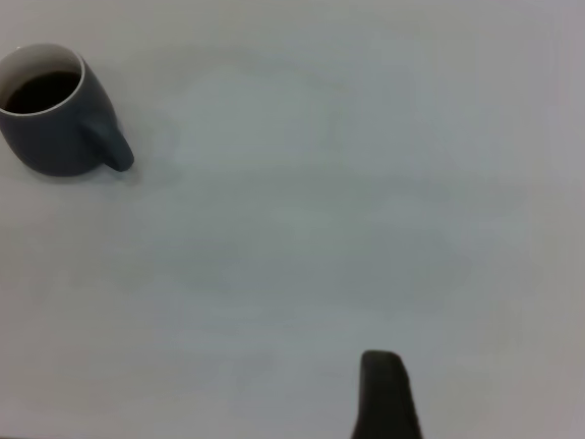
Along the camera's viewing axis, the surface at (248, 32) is 639 millimetres out.
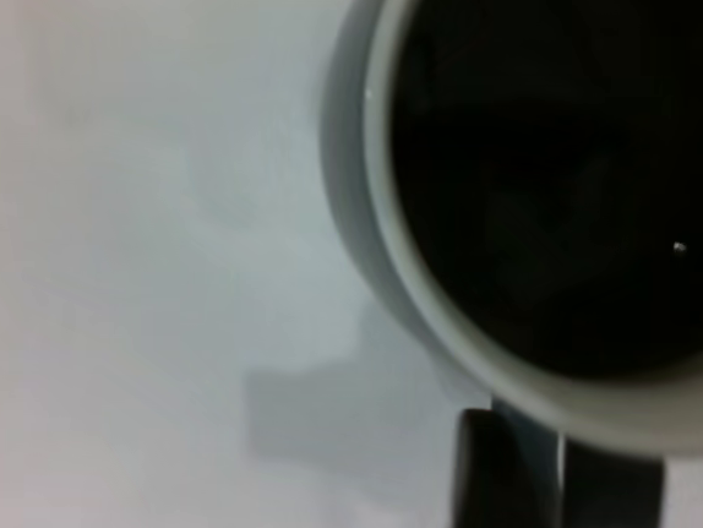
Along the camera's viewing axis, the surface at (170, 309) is 186 millimetres out.
